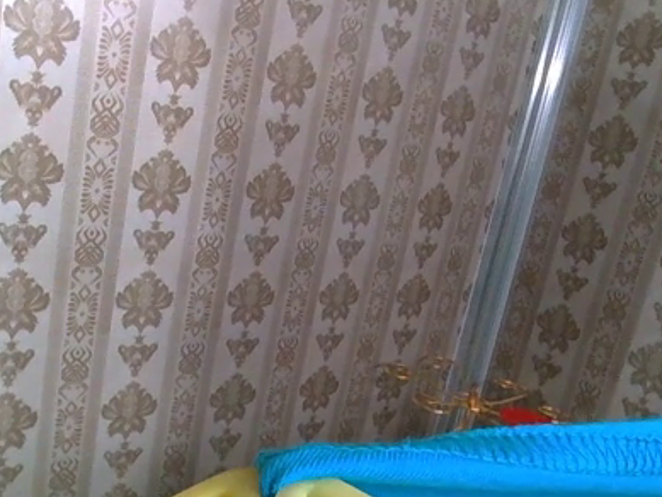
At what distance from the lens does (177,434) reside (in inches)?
31.53

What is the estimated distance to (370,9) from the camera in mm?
798

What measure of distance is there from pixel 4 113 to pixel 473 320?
759mm

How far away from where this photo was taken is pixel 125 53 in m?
0.634

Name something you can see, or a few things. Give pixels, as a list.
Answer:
- hem (525, 455)

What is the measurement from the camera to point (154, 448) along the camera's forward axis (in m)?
0.785

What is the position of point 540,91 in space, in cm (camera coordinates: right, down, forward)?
(29.9, -22.6, 99.4)

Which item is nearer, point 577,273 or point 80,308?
point 80,308

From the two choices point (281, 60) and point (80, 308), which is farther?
point (281, 60)

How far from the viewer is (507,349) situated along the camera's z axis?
1059 millimetres

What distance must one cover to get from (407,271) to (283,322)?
0.214 metres

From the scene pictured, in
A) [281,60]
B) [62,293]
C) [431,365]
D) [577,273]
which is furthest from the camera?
[431,365]

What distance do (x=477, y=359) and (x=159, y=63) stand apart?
693 millimetres

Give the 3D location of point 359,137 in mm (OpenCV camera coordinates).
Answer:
(35, -140, 845)

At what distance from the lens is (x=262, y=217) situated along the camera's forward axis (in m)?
0.789

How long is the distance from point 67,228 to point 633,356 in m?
0.729

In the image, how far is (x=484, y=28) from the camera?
920mm

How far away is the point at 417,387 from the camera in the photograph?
3.474 feet
